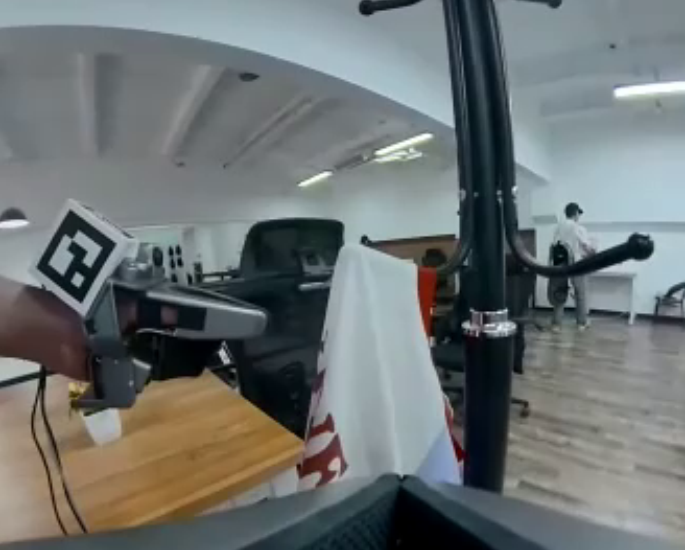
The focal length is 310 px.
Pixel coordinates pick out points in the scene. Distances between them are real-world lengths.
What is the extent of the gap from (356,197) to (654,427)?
6.29m

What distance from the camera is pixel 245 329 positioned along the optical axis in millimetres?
272

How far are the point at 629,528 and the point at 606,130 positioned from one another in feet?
16.30

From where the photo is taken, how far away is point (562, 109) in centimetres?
364.9

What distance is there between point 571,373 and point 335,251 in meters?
2.38

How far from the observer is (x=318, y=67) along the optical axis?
171.5 centimetres

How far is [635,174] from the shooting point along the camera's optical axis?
3221 millimetres

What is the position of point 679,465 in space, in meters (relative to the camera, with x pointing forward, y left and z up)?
(0.814, -1.618, -0.876)

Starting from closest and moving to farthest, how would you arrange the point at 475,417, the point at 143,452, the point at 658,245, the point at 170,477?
the point at 475,417 < the point at 170,477 < the point at 143,452 < the point at 658,245

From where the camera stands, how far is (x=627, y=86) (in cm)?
230.1

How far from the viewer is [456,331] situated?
2.23 m

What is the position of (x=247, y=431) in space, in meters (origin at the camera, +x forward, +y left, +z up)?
(0.549, 0.188, -0.288)

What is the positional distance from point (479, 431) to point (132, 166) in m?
6.83

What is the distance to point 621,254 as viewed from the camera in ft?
0.58

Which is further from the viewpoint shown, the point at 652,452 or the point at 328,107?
the point at 328,107

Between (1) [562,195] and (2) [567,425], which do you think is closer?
(2) [567,425]

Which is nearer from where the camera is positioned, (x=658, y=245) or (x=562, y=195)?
(x=658, y=245)

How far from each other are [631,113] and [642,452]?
4590 millimetres

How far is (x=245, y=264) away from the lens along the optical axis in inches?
35.90

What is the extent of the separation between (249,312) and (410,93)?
2.45m

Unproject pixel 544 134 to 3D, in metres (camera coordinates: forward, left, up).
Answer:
(3.994, -2.875, 2.198)

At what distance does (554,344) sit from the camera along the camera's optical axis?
290.9cm

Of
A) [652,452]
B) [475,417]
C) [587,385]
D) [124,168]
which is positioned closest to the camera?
[475,417]
